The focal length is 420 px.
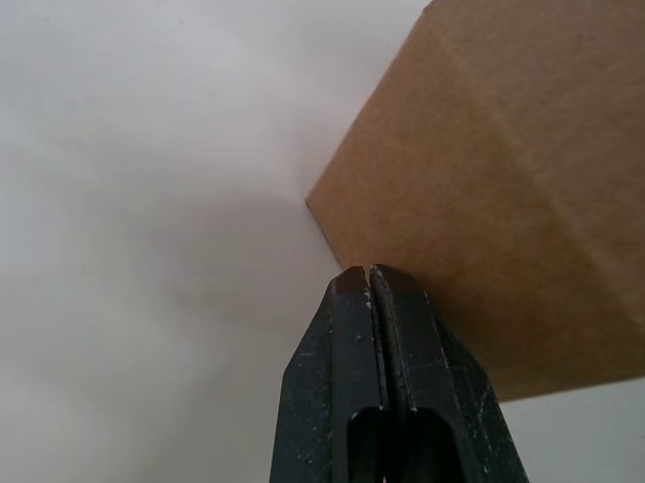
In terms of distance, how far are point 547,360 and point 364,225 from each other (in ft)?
0.157

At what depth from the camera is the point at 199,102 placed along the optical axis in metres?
0.126

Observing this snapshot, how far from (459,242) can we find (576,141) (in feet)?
0.079

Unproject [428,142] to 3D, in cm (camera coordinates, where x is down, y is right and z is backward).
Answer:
(-1.8, 1.9, -7.6)

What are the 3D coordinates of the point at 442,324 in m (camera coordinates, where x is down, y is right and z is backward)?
(0.014, 0.020, -0.070)

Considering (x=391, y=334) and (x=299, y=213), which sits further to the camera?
(x=299, y=213)

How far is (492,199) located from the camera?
0.222 ft

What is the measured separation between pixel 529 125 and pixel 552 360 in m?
0.038

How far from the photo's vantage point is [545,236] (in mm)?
62

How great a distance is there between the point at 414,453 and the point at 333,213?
64 millimetres

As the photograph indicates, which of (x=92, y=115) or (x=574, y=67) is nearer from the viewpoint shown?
(x=574, y=67)

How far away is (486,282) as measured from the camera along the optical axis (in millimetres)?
73

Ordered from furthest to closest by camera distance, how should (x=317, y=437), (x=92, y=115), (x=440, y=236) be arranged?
1. (x=92, y=115)
2. (x=440, y=236)
3. (x=317, y=437)

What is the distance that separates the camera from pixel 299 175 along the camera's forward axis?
0.126 m

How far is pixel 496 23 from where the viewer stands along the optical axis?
0.216 ft

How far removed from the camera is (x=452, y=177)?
0.073m

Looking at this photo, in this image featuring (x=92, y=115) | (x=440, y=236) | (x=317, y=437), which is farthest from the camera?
(x=92, y=115)

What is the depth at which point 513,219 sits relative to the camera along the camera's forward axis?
0.216 feet

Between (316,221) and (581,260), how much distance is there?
0.072 meters

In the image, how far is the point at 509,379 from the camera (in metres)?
0.077

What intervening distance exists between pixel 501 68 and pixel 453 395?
50 millimetres

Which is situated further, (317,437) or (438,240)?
(438,240)

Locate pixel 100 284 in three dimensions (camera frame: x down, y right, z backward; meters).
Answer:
(0.010, -0.052, -0.099)
